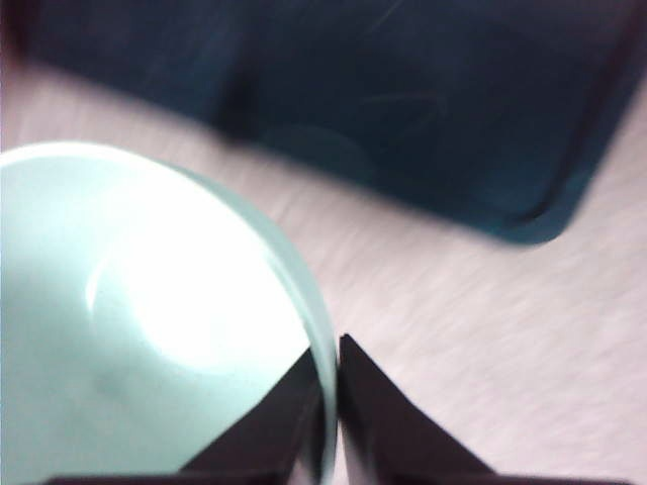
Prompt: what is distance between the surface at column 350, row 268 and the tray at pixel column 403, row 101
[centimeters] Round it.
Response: 8

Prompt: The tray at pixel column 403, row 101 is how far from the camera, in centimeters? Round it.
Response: 20

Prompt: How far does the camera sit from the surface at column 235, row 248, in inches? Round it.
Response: 6

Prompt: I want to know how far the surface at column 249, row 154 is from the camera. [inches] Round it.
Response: 8

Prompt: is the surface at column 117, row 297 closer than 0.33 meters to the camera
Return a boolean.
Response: True

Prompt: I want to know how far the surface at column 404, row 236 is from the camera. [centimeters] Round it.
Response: 22

